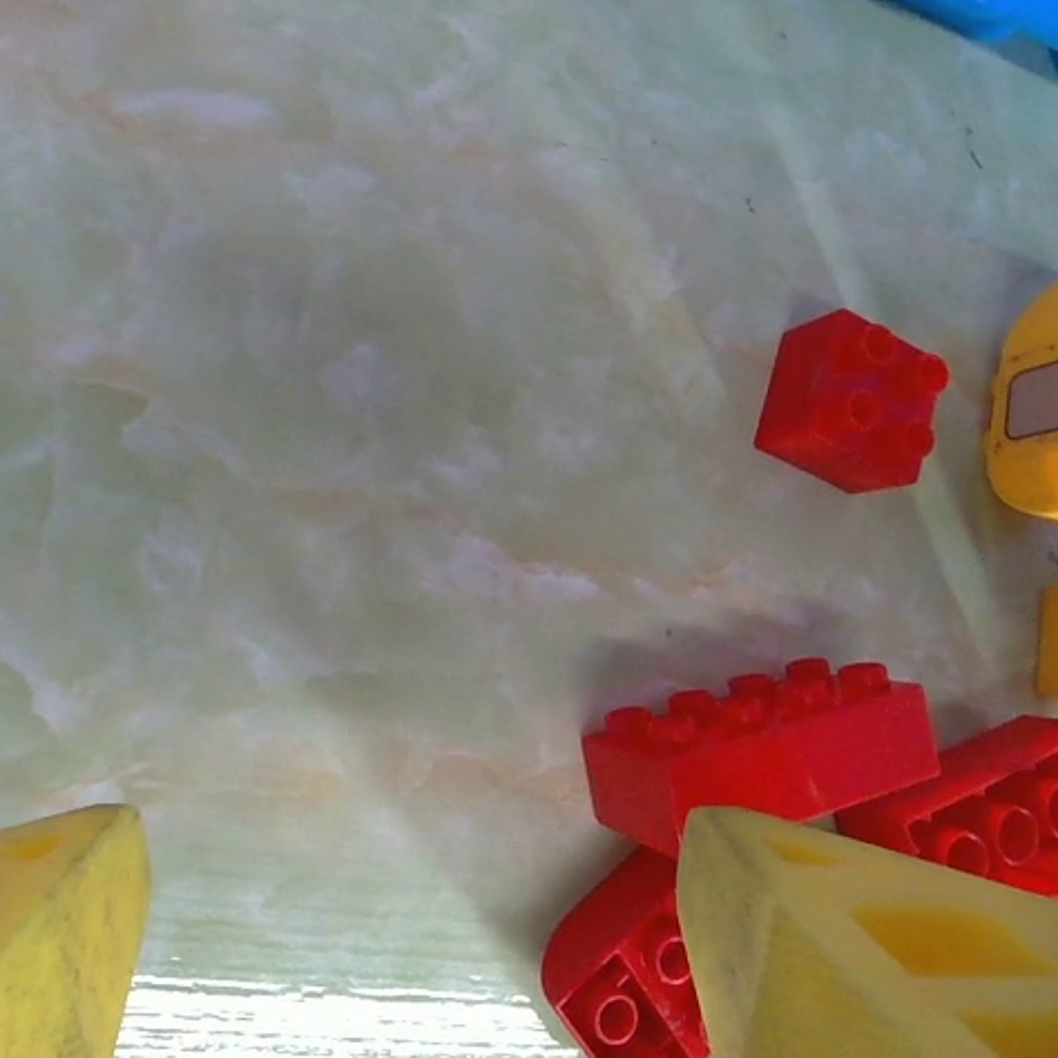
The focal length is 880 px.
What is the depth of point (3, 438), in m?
0.160
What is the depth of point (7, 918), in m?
0.066
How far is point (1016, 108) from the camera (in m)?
0.246
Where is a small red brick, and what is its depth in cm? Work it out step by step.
Pixel: (849, 398)
Opposite edges: (773, 367), (933, 441)
Span in pixels = √((933 − 773)² + (441 − 367)²) = 176 px
True span ≈ 3.8 cm
Distance from the camera = focal length × true span ÷ span in pixels = 880 × 3.8 ÷ 176 = 19.0 cm
